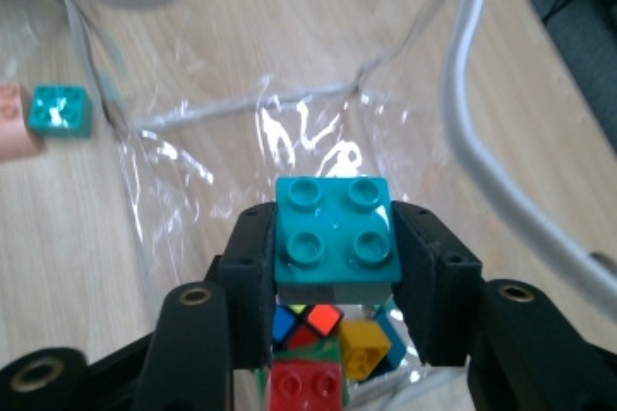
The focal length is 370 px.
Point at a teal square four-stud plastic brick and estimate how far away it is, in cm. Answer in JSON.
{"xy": [333, 232], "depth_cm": 9.7}
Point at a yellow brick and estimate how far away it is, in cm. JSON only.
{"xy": [362, 345], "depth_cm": 20.6}
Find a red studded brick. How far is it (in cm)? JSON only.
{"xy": [305, 384], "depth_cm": 15.8}
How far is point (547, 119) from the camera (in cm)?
35.1
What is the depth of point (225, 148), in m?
0.283
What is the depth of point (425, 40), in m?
0.348
